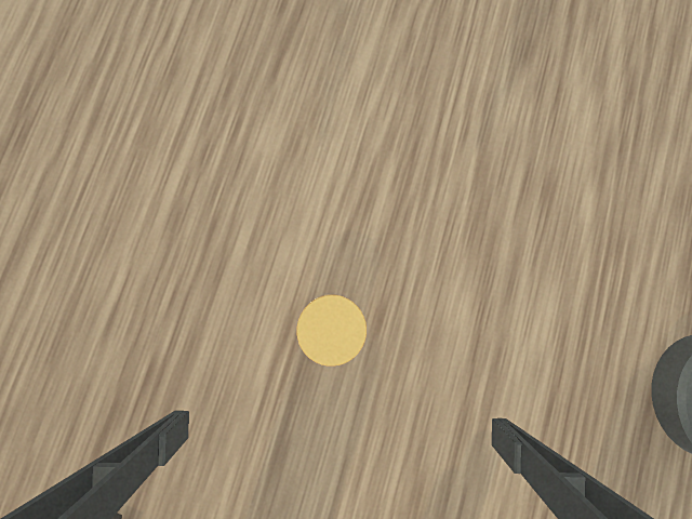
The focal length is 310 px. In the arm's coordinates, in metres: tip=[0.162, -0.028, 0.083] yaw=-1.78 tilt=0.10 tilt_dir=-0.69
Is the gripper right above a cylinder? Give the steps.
Cylinder: at (331, 330)
Going straight down, the gripper lands at: (333, 355)
Error right in the picture ≈ -0.003 m
Error up in the picture ≈ 0.022 m
Picture right, in the arm's axes = (cos(yaw), sin(yaw)) = (cos(-1.78), sin(-1.78)) = (-0.208, -0.978)
Picture up, in the arm's axes = (-sin(yaw), cos(yaw)) = (0.978, -0.208)
Move = error right × picture right + error up × picture up = -0.003 × (-0.208, -0.978) + 0.022 × (0.978, -0.208) = (0.022, -0.002) m
Target = tip + move = (0.162, -0.028) + (0.022, -0.002) = (0.184, -0.030) m
Distance to move = √(0.022² + (-0.002)²) = 0.022 m
Lined up (within 0.02 m)? 0.022 ≥ 0.02, so no
